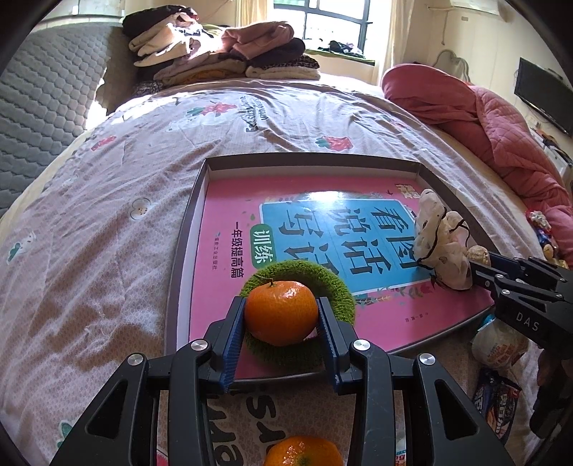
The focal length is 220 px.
the orange @ <281, 311> aperture needed (mm)	35
